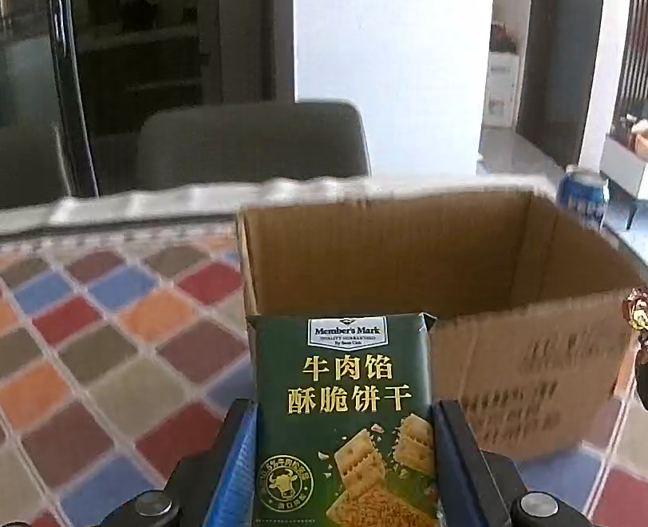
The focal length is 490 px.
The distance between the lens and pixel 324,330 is 12 centimeters.
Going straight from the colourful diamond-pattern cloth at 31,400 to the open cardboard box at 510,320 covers 39 centimeters.
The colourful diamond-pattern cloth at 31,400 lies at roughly 37 centimeters from the camera.
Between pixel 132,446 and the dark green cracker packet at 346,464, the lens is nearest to the dark green cracker packet at 346,464.
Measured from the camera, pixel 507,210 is 36 centimeters away.
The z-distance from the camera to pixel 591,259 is 30 centimeters.
